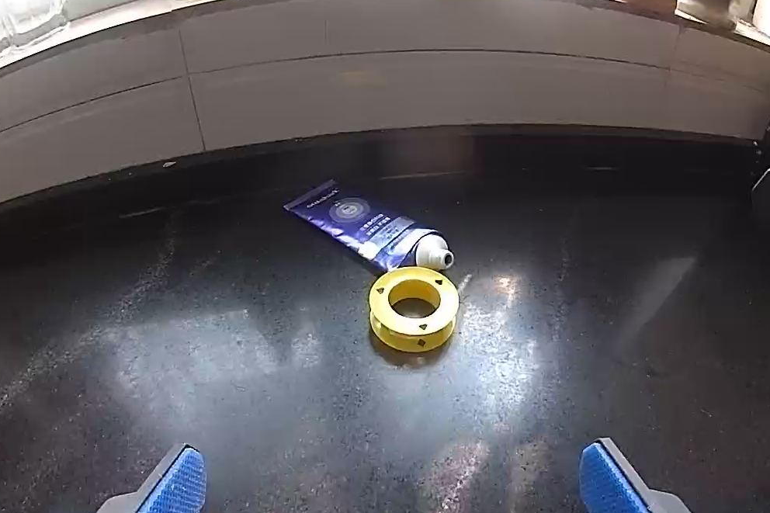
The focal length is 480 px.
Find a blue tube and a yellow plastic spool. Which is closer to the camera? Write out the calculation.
Blue tube: pixel (379, 234), depth ~ 34.8 cm
Yellow plastic spool: pixel (400, 332), depth ~ 28.4 cm
Compare the depths: 28.4 < 34.8
Closer: yellow plastic spool
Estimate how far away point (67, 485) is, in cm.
22.8
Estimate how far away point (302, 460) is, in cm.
24.9
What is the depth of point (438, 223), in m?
0.376
